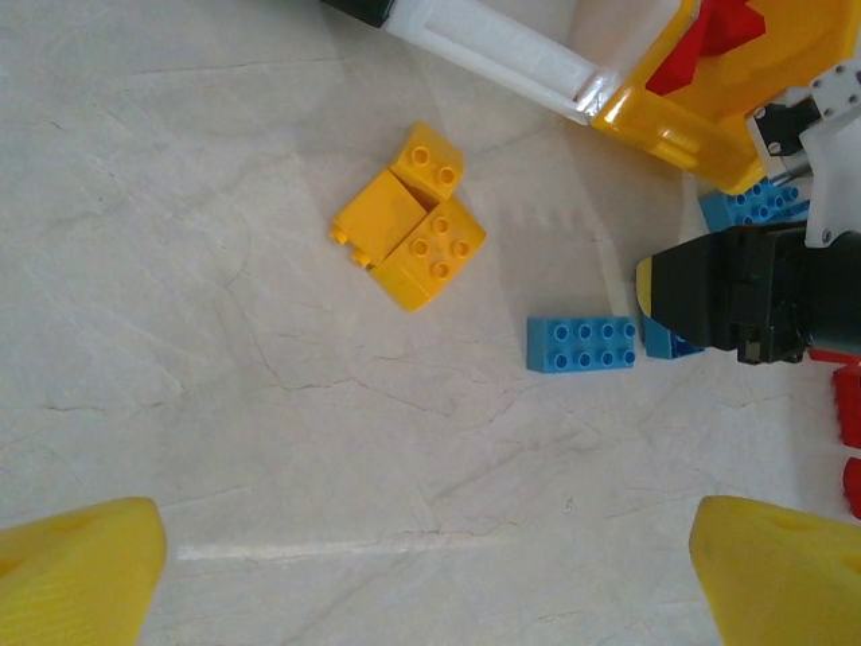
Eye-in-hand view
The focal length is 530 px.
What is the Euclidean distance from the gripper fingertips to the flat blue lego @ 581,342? 9.1 in
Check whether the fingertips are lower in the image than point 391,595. no
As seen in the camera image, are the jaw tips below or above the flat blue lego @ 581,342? below
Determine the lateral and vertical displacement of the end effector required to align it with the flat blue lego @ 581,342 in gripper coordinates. 3.6 in right; 2.8 in down
